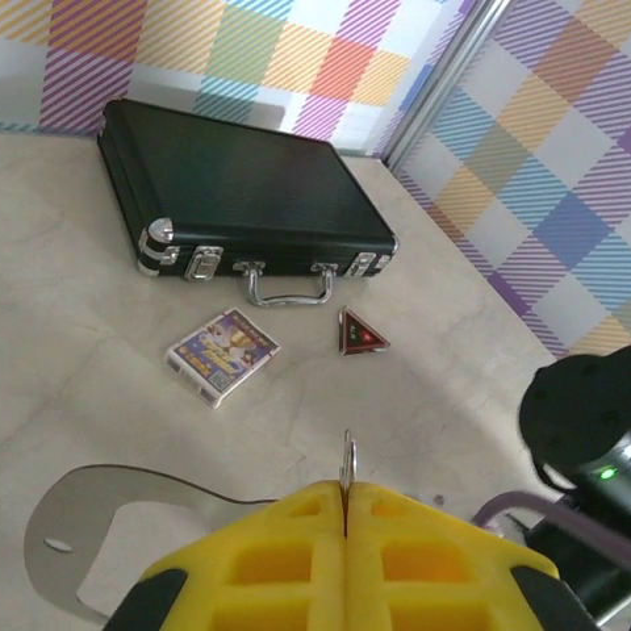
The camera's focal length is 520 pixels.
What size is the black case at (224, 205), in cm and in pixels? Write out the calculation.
Physical size ≈ 31.3 cm
Opposite edges: (111, 181), (395, 242)
Size in pixels = √((395 - 111)² + (242 - 181)²) = 290 px
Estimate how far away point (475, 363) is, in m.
0.648
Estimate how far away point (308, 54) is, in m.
0.700
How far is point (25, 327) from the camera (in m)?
0.386
